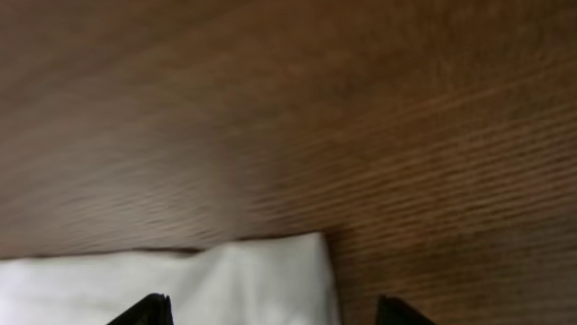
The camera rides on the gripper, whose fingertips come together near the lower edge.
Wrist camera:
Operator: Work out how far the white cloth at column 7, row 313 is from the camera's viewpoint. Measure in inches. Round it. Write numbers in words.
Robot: seven inches
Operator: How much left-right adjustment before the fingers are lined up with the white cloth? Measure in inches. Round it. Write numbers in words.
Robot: left by five inches
